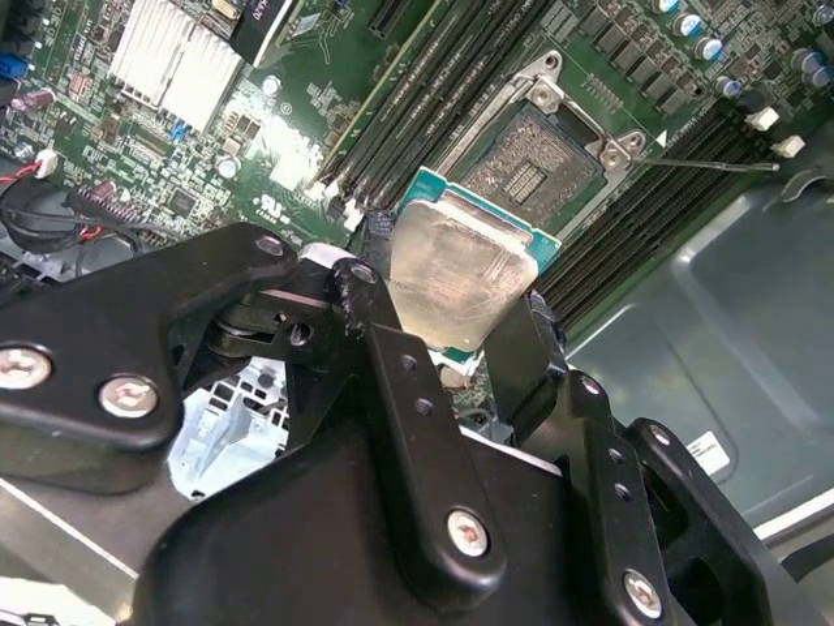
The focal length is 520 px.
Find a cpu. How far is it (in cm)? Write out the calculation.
Pixel: (458, 274)
Endpoints: (391, 235), (511, 303)
Apparent size = sqrt((511 - 391)^2 + (303 - 235)^2) = 138 px
Actual size ≈ 4.0 cm
Depth = focal length * actual size / apparent size = 520 * 4.0 / 138 = 15.1 cm
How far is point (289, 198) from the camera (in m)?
0.26
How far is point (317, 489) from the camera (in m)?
0.07
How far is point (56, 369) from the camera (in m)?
0.06
